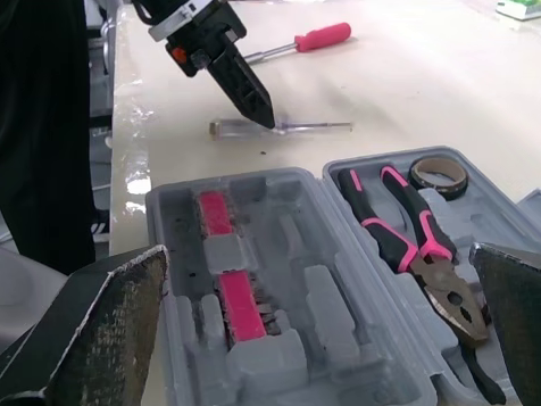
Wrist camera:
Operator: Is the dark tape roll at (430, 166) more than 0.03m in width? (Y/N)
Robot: Y.
